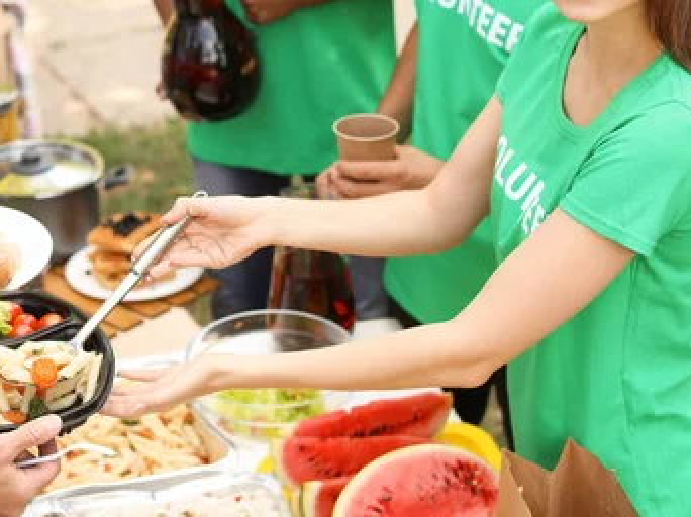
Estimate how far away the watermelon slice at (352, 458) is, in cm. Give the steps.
Edge pixels: (281, 442), (427, 442)
Actual span ≈ 31.7 cm
Apparent span = 427 - 281 = 146 px
Focal length ≈ 1300 px
Depth = focal length × actual span / apparent span = 1300 × 31.7 / 146 = 282.3 cm
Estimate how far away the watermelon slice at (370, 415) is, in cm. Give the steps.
Edge pixels: (296, 424), (445, 423)
Actual span ≈ 33.6 cm
Apparent span = √((445 - 296)² + (424 - 423)²) = 149 px
Depth = focal length × actual span / apparent span = 1300 × 33.6 / 149 = 293.2 cm
